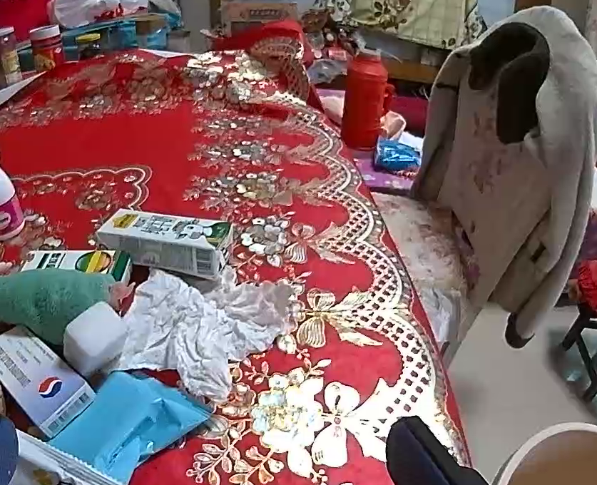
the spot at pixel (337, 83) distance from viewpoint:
232.9 centimeters.
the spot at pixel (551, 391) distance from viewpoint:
126.9 centimeters.
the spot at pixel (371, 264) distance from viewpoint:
43.8 centimeters.
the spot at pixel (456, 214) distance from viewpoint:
106.5 centimeters.
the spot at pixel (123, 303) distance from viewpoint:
35.1 centimeters.
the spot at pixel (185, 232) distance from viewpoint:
37.6 centimeters.
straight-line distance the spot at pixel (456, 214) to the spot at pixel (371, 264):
71.4 centimeters.
